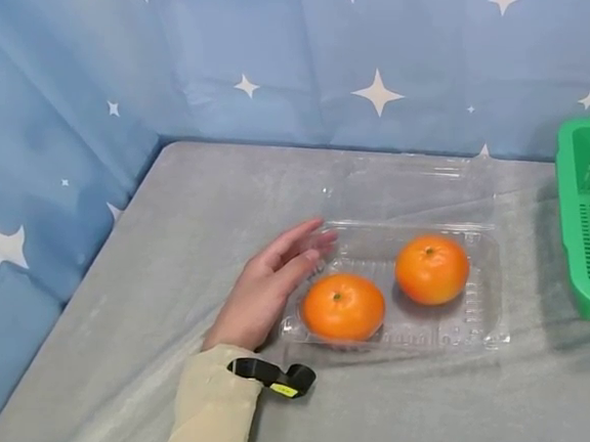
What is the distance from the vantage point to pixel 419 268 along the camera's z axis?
1.484 ft

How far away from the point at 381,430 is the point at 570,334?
21.6cm

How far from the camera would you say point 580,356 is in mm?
414

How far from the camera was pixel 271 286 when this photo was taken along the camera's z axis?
46.5cm

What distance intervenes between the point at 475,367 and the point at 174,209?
16.43 inches

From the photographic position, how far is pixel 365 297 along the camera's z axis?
1.453ft

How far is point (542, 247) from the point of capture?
50.9 centimetres

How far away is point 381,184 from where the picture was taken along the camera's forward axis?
620mm

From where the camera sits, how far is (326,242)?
527mm

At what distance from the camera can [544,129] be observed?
57.1 centimetres

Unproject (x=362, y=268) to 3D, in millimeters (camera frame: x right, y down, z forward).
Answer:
(74, 58, 540)

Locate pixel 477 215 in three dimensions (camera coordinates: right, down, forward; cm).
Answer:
(21.6, -1.0, 55.4)

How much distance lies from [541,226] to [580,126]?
13.2cm

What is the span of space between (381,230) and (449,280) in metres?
0.116

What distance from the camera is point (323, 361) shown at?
469mm

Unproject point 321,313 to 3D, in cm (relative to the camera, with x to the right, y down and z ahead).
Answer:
(2.3, 9.3, 44.1)
